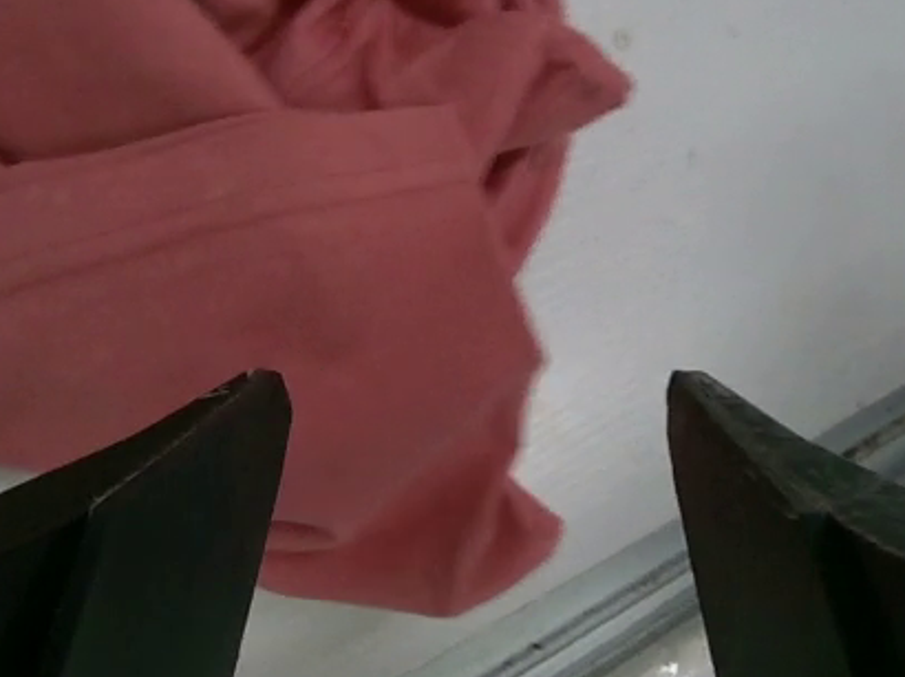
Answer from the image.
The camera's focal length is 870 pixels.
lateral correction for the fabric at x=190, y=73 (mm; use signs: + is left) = 60
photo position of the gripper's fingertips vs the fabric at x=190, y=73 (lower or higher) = lower
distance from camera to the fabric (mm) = 183
